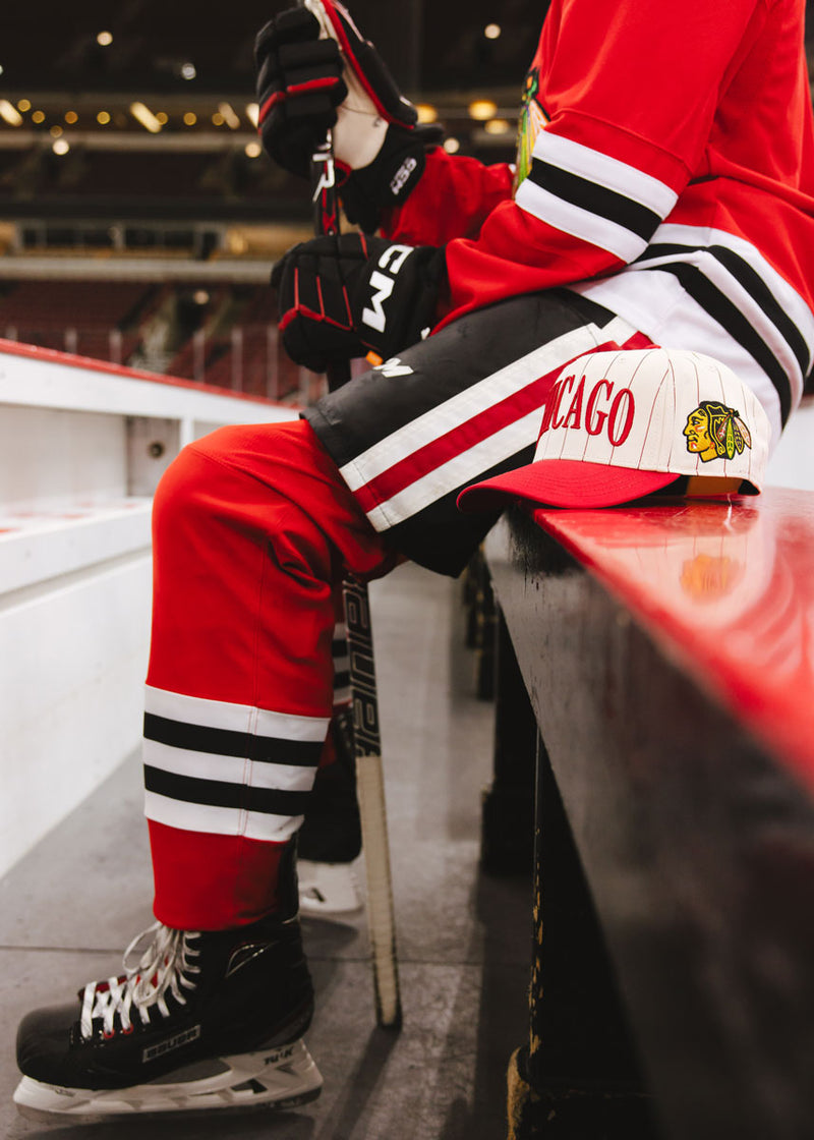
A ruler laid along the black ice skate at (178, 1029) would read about 294 mm.
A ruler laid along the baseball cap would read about 251 mm.
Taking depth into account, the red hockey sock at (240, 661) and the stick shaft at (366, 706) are 258 mm apart.
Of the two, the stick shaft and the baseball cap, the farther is the stick shaft.
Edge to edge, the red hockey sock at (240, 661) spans 167 mm.
